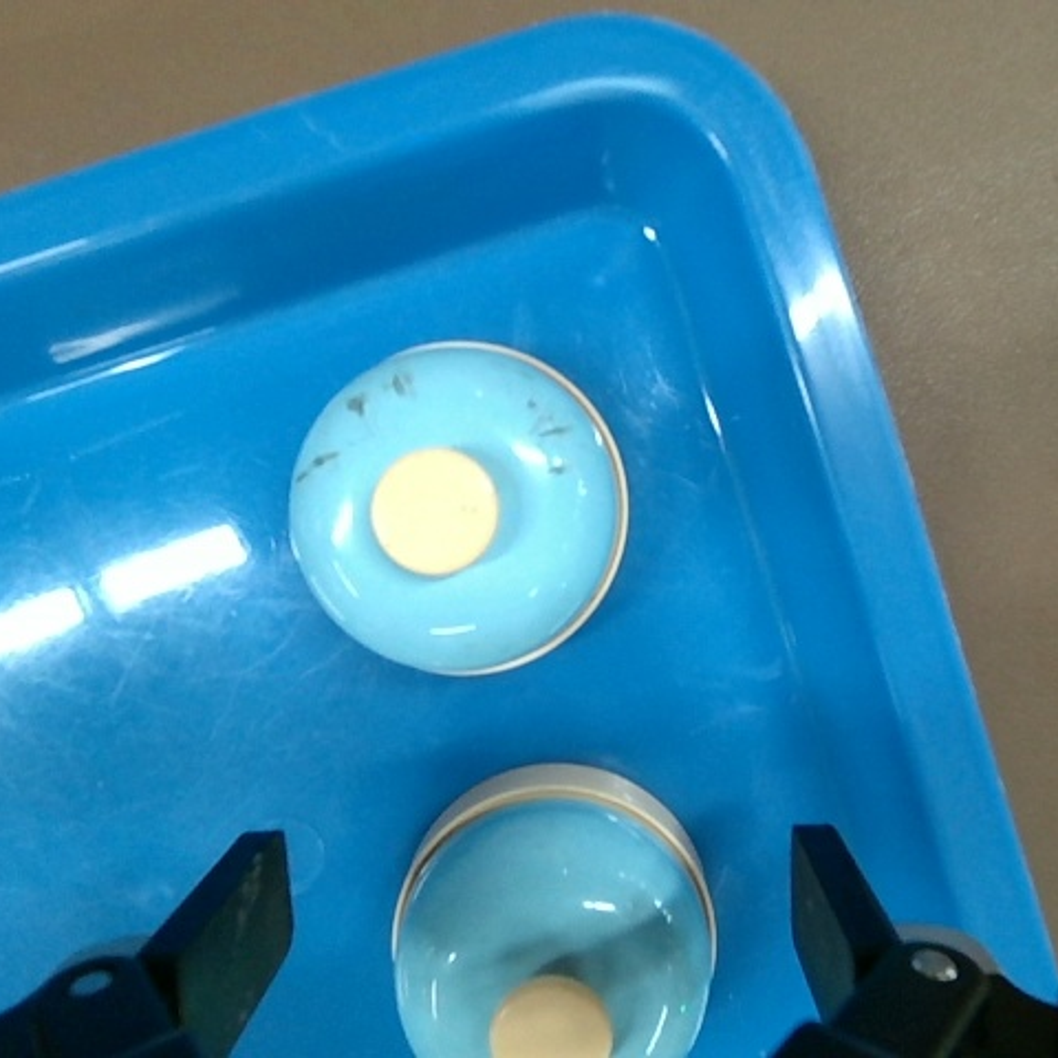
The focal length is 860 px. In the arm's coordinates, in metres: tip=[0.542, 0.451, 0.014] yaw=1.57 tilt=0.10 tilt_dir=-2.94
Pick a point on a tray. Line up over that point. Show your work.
Tray: pixel (122, 336)
Spot straight below the gripper: (540, 842)
Offset right in the picture ≈ -0.082 m
Offset up in the picture ≈ 0.100 m
Picture right, in the arm's axes = (cos(yaw), sin(yaw)) = (cos(1.57), sin(1.57)) = (0.001, 1.000)
Picture up, in the arm's axes = (-sin(yaw), cos(yaw)) = (-1.000, 0.001)
Move = offset right · picture right + offset up · picture up = -0.082 · (0.001, 1.000) + 0.100 · (-1.000, 0.001) = (-0.100, -0.082) m
New position = tip + move = (0.542, 0.451) + (-0.100, -0.082) = (0.442, 0.369) m
Distance to move = √((-0.100)² + (-0.082)²) = 0.129 m
Already lined up (within 0.02 m)? 0.129 ≥ 0.02, so no
